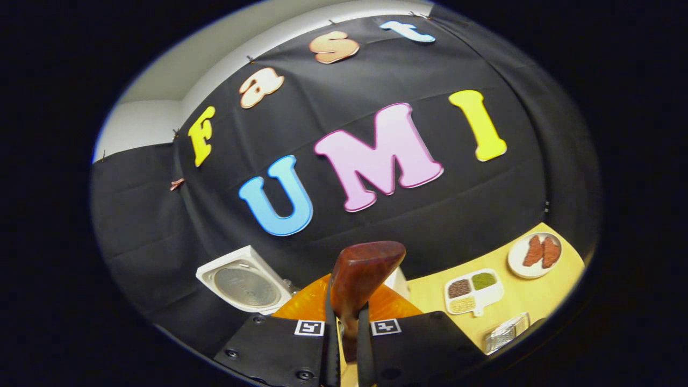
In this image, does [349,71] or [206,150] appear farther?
[206,150]

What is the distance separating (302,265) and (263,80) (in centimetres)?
94.5

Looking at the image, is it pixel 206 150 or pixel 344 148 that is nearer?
pixel 344 148

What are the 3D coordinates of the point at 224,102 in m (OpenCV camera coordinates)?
(-0.609, -0.545, 0.572)

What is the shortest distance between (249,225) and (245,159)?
325mm

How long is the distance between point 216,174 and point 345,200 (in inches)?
23.70

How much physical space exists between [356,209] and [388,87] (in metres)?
0.497

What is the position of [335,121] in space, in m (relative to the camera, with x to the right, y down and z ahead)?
(-0.033, -0.288, 0.526)

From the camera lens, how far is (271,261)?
0.681 meters

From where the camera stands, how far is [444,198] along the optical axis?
504mm

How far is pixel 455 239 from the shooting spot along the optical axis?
20.48 inches

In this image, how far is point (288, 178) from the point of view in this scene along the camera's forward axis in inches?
23.44

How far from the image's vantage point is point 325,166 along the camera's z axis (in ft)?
1.849

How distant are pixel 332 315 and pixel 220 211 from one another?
2.709 feet

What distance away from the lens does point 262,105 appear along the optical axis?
55.3 centimetres

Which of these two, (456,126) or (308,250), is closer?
(456,126)

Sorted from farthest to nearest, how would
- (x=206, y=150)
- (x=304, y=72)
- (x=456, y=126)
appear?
(x=206, y=150) > (x=304, y=72) > (x=456, y=126)

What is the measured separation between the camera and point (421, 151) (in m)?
0.492

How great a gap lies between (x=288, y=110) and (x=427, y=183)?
22.48 inches

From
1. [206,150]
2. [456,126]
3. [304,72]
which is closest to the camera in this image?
[456,126]

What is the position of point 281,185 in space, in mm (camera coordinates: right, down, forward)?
(-238, -52, 607)

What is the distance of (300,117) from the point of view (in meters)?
0.544

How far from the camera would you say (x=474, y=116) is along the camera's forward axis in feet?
1.364
